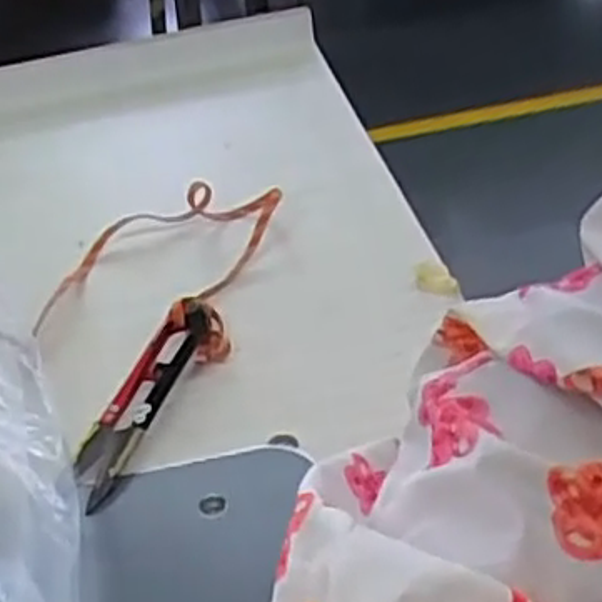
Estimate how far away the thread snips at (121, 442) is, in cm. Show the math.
Endpoints: (204, 305), (82, 501)
Physical span ≈ 8.9 cm
Apparent span = √((204 - 82)² + (501 - 305)²) = 231 px
Focal length ≈ 1030 px
Distance = focal length × physical span / apparent span = 1030 × 8.9 / 231 = 39.7 cm
